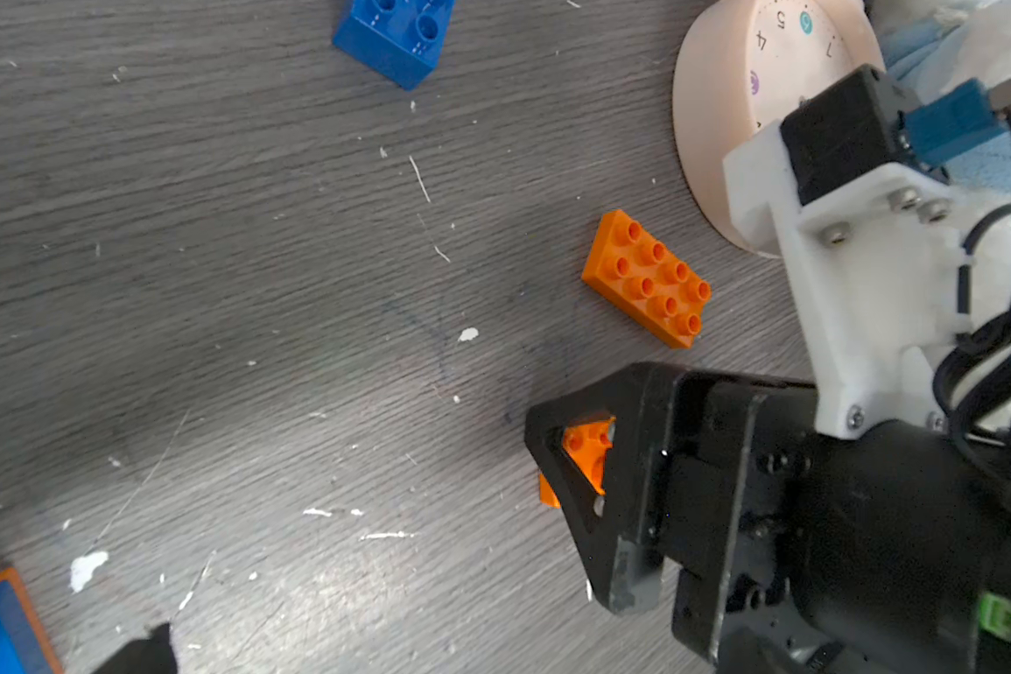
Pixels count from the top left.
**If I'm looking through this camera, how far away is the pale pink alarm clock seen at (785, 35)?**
27.4 centimetres

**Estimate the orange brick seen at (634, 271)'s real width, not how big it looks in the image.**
3.1 centimetres

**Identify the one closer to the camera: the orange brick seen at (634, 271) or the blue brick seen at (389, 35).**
the blue brick

